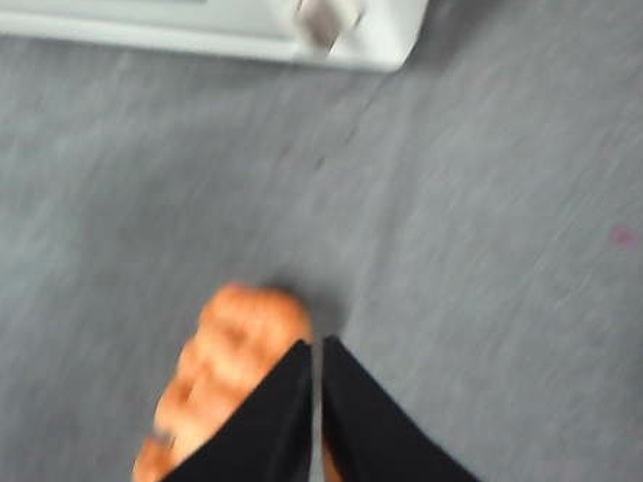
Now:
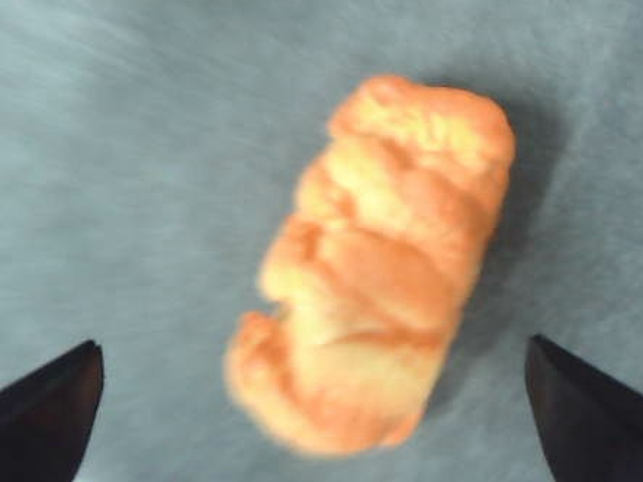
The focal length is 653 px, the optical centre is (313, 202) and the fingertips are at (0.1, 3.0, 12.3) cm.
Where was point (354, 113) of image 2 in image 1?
[214, 307]
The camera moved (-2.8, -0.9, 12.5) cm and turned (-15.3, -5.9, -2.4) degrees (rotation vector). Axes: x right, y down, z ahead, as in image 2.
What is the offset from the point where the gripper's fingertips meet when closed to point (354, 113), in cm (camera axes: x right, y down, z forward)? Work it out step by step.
In image 1: (214, 307)
Lens distortion: small
With the camera's turn undone = (214, 307) rotated by (15.3, 5.9, 2.4) degrees = (282, 128)
Disparity in x = 282 - 354 = -72 px
Pixels from centre = 282 - 313 = -31 px
Depth = (focal length × move right - pixels from centre × move ahead) / disparity = (653 × (-2.8) - (-31) × 12.5) / (-72) = (-1828.4 - (-387.5)) / (-72) = -1440.9 / (-72) = 20.0 cm
Right of the camera = (x - centre x) × depth / focal length = (354 - 313) × 20.0 / 653 = 1.3 cm
Down from the camera = (y - centre y) × depth / focal length = (113 - 202) × 20.0 / 653 = -2.7 cm
From the fingertips = (right, down, depth) - fingertips = (1.3, -2.7, 20.0) - (0.1, 3.0, 12.3) = (1.2, -5.7, 7.7) cm
Between the fingers? no
